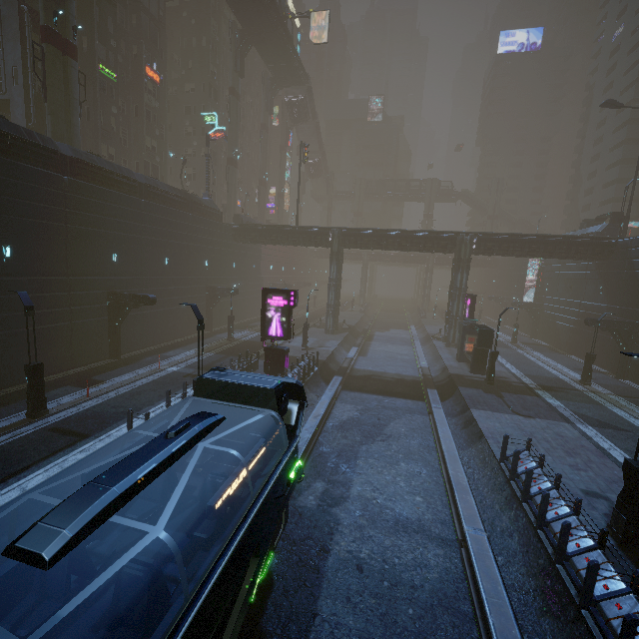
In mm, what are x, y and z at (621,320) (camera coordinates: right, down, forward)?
(24622, 122, 26047)

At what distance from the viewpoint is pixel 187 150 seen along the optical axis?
1921 inches

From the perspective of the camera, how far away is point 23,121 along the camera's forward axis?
994 inches

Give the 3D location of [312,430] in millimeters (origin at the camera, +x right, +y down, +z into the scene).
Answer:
(-365, 5423, 15562)

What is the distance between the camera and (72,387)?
58.5 feet

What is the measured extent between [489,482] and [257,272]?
3994 centimetres

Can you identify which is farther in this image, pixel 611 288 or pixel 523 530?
pixel 611 288

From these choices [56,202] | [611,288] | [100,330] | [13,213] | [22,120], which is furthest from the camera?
[611,288]

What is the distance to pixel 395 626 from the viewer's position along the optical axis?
7.81 m

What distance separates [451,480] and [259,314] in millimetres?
40008

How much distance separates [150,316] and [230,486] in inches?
1003

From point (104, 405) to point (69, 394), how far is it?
2703mm

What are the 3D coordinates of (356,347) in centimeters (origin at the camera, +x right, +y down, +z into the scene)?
(391, 297, 3338)

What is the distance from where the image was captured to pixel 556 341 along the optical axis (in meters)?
38.9

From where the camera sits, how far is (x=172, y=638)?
11.5 ft

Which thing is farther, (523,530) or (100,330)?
(100,330)

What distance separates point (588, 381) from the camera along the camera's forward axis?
79.8ft

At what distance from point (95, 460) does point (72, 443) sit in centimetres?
185

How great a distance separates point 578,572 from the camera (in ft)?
26.4

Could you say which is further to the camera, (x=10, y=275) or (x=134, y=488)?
(x=10, y=275)

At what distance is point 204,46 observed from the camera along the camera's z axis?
45938 millimetres

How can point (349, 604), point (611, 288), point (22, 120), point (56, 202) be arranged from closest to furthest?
point (349, 604) → point (56, 202) → point (22, 120) → point (611, 288)

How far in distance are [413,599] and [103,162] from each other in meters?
28.9
